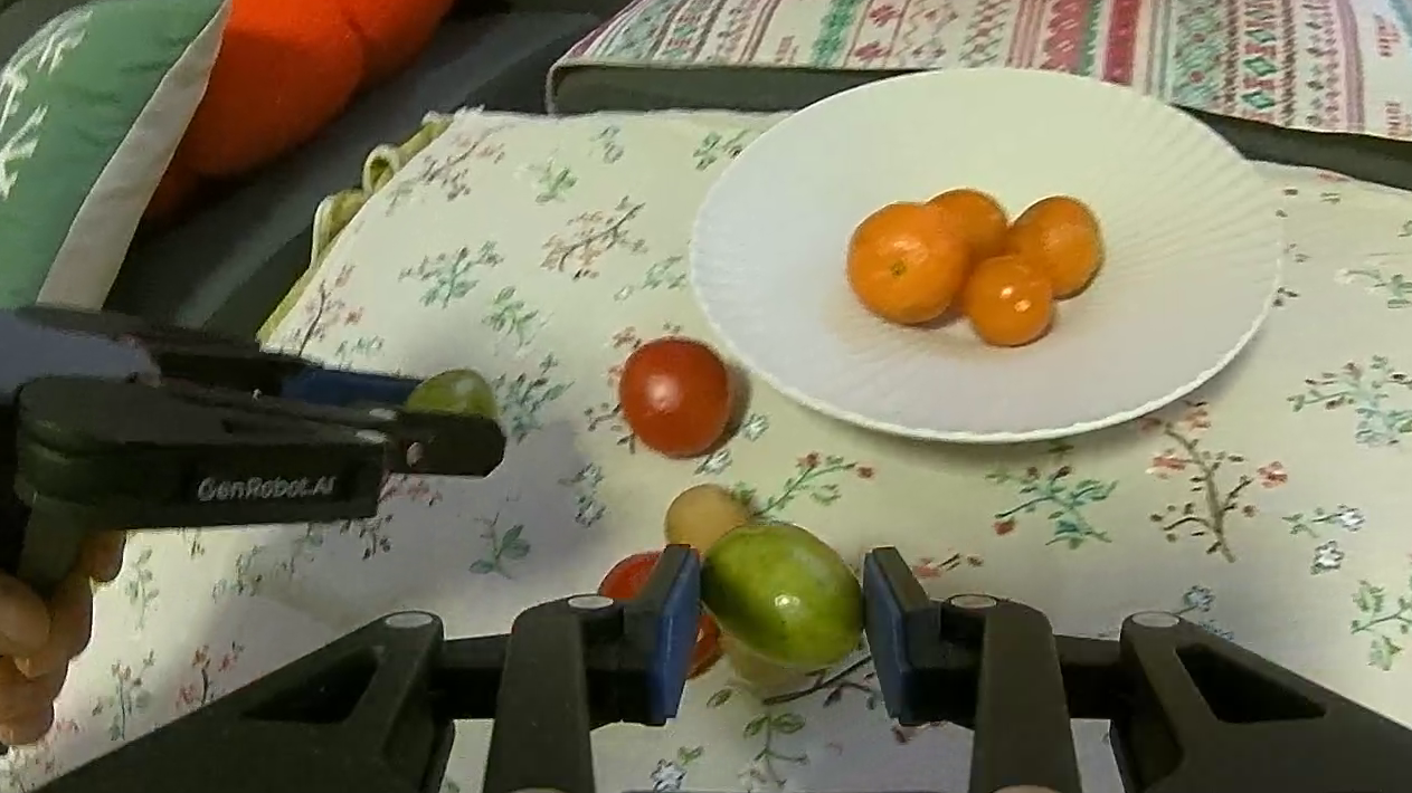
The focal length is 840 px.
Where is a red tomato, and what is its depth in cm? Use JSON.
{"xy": [672, 383], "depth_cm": 27.3}
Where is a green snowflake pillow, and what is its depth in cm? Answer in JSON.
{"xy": [94, 101], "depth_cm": 30.9}
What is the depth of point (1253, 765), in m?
0.056
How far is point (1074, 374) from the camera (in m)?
0.248
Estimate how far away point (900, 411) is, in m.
0.238
